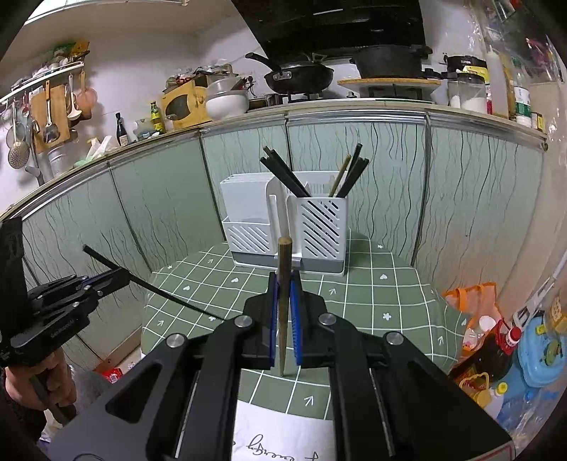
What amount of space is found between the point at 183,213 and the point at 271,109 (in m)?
0.582

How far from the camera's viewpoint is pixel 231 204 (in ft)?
1.396

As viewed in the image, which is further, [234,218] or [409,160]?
[409,160]

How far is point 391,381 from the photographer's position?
0.050 metres

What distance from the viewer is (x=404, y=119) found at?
1.562 feet

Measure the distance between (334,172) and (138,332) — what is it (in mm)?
990

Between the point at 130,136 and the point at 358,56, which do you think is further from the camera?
the point at 130,136

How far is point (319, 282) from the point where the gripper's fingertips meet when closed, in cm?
28.6

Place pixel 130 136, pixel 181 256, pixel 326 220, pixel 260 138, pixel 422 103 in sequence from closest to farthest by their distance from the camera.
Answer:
pixel 326 220, pixel 422 103, pixel 260 138, pixel 181 256, pixel 130 136

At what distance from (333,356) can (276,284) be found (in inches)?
2.14

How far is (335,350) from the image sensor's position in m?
0.065

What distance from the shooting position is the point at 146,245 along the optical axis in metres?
0.759

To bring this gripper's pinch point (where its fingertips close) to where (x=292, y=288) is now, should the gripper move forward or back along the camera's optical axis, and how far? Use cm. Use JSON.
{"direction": "back", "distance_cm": 2.3}

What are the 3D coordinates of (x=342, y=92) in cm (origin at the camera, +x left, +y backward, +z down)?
(-33.8, -100.4, -74.4)

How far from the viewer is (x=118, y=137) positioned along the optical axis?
3.113ft

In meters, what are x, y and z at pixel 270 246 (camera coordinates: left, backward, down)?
(0.021, -0.419, 0.039)

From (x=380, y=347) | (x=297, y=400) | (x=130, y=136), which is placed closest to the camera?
(x=380, y=347)

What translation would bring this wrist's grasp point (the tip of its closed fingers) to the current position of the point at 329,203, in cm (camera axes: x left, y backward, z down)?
(-7.5, -20.8, -7.4)

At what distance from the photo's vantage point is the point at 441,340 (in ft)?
0.765

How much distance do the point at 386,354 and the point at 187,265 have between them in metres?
0.508

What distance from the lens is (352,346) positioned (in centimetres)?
6.4

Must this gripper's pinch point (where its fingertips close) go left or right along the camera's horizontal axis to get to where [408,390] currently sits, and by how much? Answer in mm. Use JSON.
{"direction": "right", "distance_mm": 37}

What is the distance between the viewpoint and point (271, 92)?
1124 mm

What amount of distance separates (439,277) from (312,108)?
0.723 metres

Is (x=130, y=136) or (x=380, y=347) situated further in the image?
(x=130, y=136)

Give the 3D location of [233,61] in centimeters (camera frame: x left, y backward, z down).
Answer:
(34.5, -119.6, -117.8)

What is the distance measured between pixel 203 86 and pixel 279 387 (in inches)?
51.61
